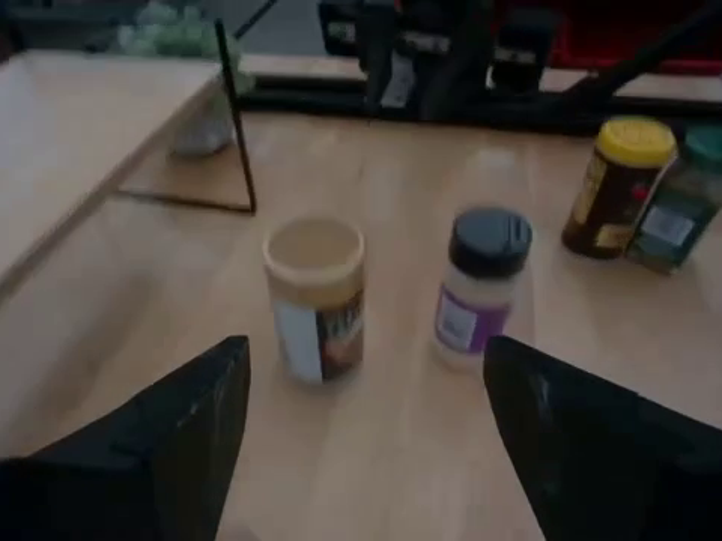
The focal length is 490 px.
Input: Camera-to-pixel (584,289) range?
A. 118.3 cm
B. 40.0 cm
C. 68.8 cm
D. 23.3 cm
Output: B.
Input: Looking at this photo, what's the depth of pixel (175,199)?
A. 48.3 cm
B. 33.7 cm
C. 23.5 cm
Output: A.
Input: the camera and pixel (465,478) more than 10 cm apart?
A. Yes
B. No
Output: A.
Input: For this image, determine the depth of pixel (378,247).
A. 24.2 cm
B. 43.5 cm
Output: B.
